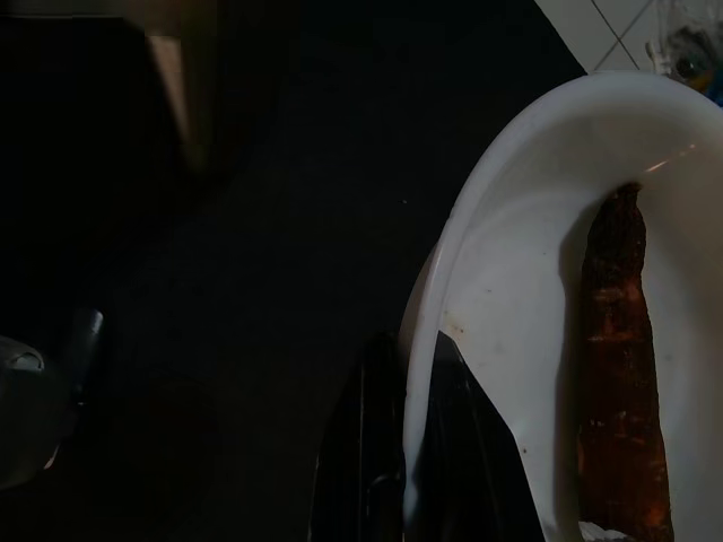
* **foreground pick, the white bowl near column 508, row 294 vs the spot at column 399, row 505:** the spot at column 399, row 505
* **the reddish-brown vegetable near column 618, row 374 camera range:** 12.2 cm
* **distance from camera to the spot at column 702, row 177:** 12.4 cm
